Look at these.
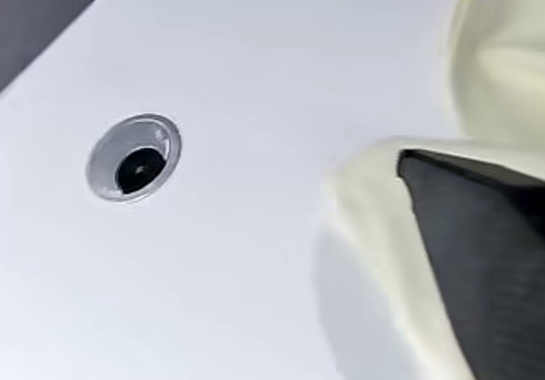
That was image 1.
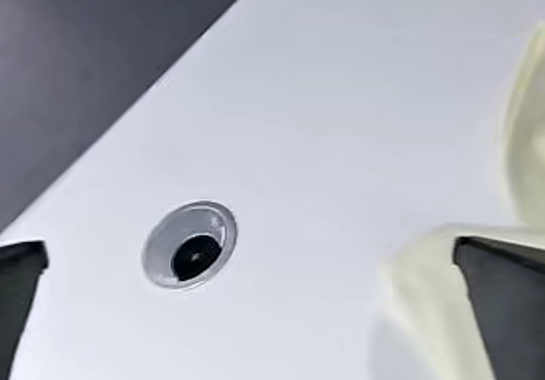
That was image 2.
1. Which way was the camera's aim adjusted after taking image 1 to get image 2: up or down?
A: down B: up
B
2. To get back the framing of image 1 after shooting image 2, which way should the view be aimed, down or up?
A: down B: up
A
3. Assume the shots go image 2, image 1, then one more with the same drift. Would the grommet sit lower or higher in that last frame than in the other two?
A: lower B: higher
B
